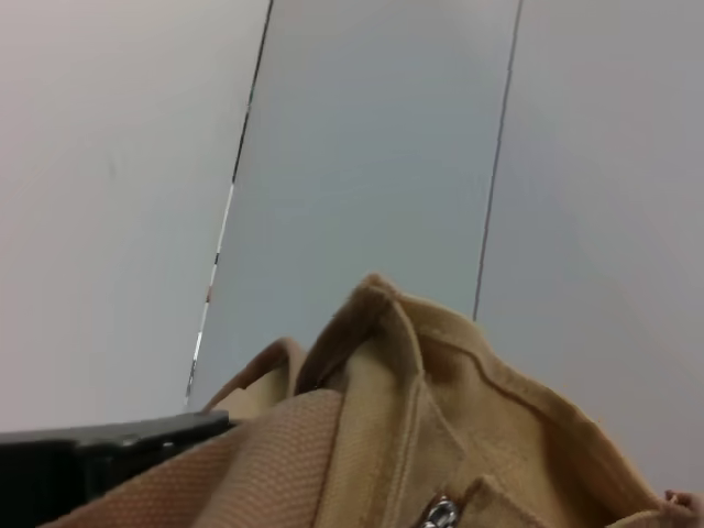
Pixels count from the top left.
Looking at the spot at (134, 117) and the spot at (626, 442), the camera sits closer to the spot at (626, 442).
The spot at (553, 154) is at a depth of 59.2 centimetres.
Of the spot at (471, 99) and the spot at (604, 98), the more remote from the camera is the spot at (471, 99).
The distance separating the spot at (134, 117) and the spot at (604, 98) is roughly 52.2 centimetres.
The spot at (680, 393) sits 47.0 centimetres from the camera.
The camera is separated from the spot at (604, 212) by 54.6 centimetres.
